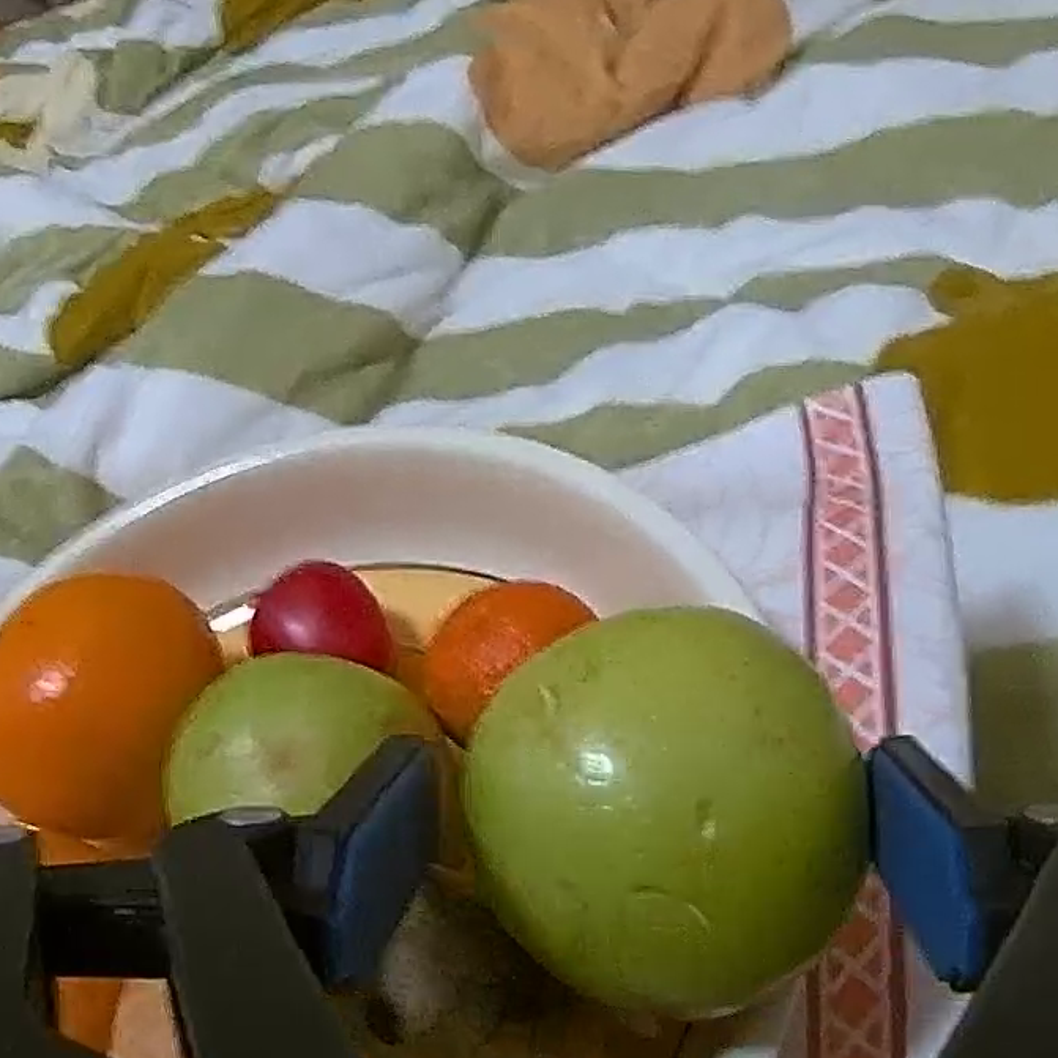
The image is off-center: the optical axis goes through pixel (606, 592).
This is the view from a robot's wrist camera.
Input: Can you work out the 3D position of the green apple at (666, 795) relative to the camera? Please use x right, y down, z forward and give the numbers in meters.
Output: (0.003, 0.032, 0.119)
